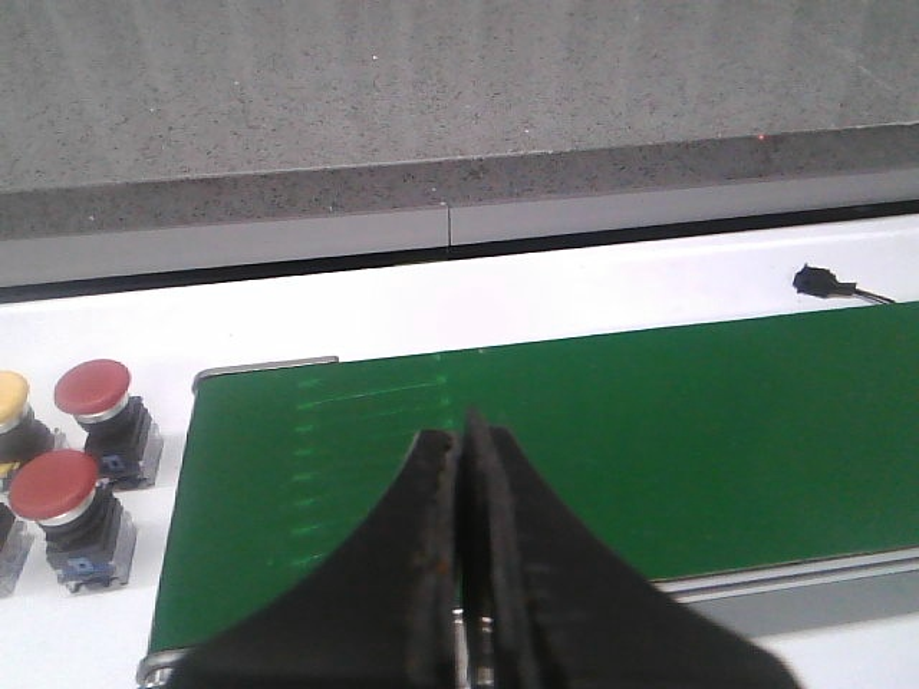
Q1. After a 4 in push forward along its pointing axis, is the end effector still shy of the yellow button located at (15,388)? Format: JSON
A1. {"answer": true}

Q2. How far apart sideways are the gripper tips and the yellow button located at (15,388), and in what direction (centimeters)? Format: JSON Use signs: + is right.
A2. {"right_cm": -23.3}

